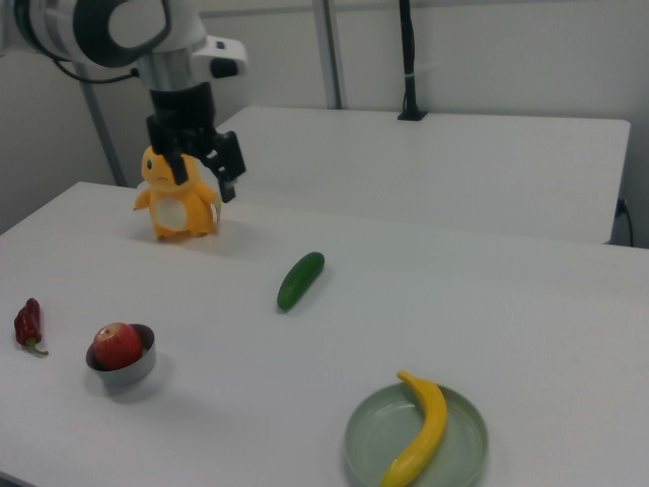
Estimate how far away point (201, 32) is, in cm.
72.8
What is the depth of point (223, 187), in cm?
82.7
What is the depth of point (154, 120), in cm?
83.4
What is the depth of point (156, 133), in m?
0.842
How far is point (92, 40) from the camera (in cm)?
61.0
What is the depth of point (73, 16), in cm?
59.8
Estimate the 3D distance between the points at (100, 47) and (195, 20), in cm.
13.8
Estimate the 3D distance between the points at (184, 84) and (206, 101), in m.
0.045
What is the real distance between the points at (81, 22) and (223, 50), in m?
0.181
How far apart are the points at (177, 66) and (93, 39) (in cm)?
12.1
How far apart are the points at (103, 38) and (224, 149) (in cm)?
20.7
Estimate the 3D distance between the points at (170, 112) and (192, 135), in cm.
4.9
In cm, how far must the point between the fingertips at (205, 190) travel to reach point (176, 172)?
4.8
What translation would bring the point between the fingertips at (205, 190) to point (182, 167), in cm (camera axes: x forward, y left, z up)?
0.9, 3.5, 3.3
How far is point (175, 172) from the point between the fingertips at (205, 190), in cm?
4.9
